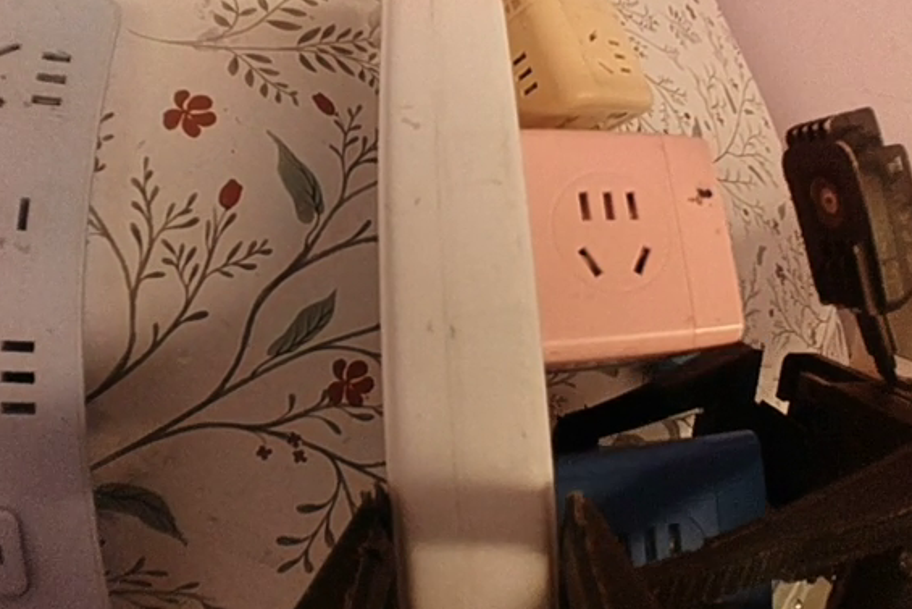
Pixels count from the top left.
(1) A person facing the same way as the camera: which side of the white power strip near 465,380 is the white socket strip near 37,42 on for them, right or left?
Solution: left
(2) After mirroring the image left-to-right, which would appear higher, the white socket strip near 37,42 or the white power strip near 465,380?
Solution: the white socket strip
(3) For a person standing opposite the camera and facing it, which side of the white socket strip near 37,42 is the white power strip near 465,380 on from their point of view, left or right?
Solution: left
